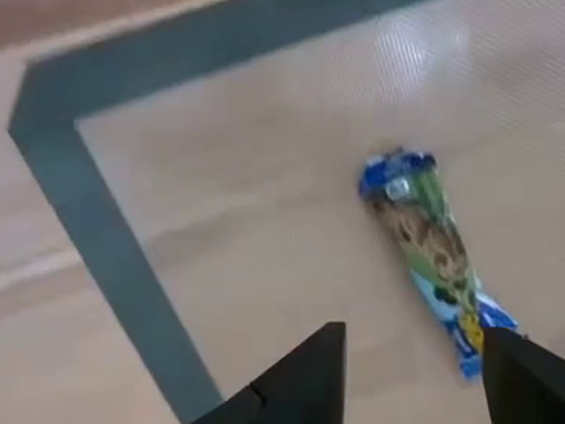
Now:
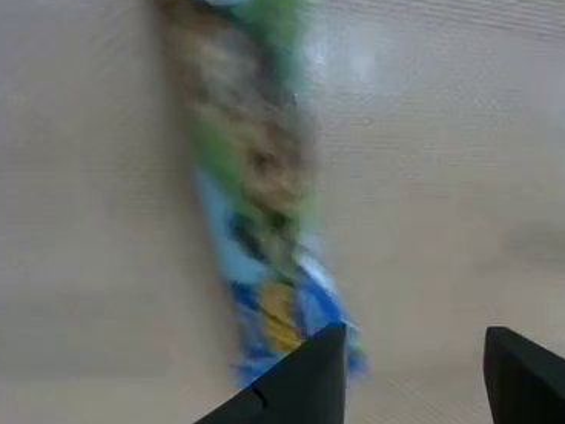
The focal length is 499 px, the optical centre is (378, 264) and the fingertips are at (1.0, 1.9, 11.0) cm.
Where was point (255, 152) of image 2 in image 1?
[439, 256]
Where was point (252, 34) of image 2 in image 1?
[422, 204]
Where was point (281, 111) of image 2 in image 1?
[446, 232]
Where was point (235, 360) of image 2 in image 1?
[457, 362]
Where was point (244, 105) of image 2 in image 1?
[428, 237]
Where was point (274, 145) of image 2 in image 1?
[447, 250]
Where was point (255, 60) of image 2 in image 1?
[427, 215]
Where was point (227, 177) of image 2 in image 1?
[429, 272]
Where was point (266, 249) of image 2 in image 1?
[457, 298]
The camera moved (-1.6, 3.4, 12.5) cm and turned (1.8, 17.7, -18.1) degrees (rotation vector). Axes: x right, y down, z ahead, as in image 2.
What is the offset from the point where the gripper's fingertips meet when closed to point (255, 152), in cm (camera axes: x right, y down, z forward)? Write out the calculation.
Match in image 1: (439, 256)
Lens distortion: small
Corrected for the turn = (439, 256) rotated by (-1.8, -17.7, 18.1) degrees = (283, 267)
Shift in y = 267 - 152 = 115 px
Pixels from centre = 267 - 264 = 3 px
Depth = (focal length * move down - pixels from centre * move ahead) / shift = (499 * 3.4 - 3 * 12.5) / 115 = (1696.6 - 37.5) / 115 = 1659.1 / 115 = 14.4 cm
Right of the camera = (x - centre x) * depth / focal length = (255 - 378) * 14.4 / 499 = -3.5 cm
Down from the camera = (y - centre y) * depth / focal length = (152 - 264) * 14.4 / 499 = -3.2 cm
Offset = (right, down, depth) - fingertips = (-3.5, -3.2, 14.4) - (1.0, 1.9, 11.0) = (-4.5, -5.1, 3.4) cm
Is that point where the fingertips would close? no
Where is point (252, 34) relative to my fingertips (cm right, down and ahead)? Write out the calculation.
Match in image 1: (422, 204)
Lens distortion: small
Corrected for the turn = (422, 204) rotated by (-1.8, -17.7, 18.1) degrees = (283, 211)
Shift in y = 211 - 34 = 177 px
Pixels from centre = 211 - 264 = -53 px
Depth = (focal length * move down - pixels from centre * move ahead) / shift = (499 * 3.4 - (-53) * 12.5) / 177 = (1696.6 - (-662.5)) / 177 = 2359.1 / 177 = 13.3 cm
Right of the camera = (x - centre x) * depth / focal length = (252 - 378) * 13.3 / 499 = -3.4 cm
Down from the camera = (y - centre y) * depth / focal length = (34 - 264) * 13.3 / 499 = -6.1 cm
Offset = (right, down, depth) - fingertips = (-3.4, -6.1, 13.3) - (1.0, 1.9, 11.0) = (-4.4, -8.0, 2.3) cm
Is that point where the fingertips would close? no
